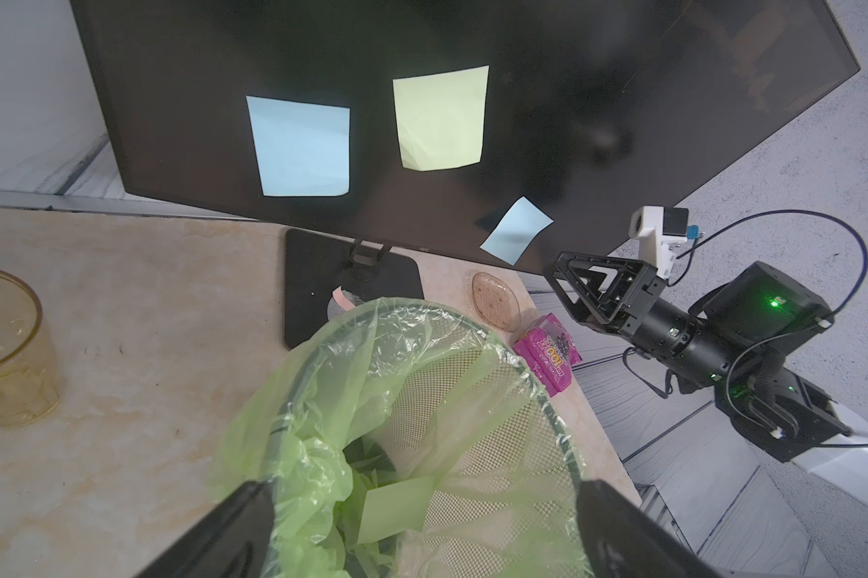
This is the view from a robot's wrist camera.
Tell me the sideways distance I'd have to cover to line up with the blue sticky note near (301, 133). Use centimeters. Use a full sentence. For the fingers to line up with the blue sticky note near (301, 133), the hand should shift 8.8cm left.
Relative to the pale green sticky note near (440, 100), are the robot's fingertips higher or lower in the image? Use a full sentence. In the image, the robot's fingertips appear lower than the pale green sticky note near (440, 100).
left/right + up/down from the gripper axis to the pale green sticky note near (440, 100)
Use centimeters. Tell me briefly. You'd move 2.4cm right and 10.2cm up.
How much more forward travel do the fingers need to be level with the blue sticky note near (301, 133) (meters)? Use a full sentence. The axial distance from the jaws to the blue sticky note near (301, 133) is 0.231m.
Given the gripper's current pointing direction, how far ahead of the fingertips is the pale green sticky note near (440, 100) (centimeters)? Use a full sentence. The along-axis distance from the fingertips to the pale green sticky note near (440, 100) works out to 23.5cm.
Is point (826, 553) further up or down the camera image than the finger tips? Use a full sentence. In the camera image, point (826, 553) appears further down.
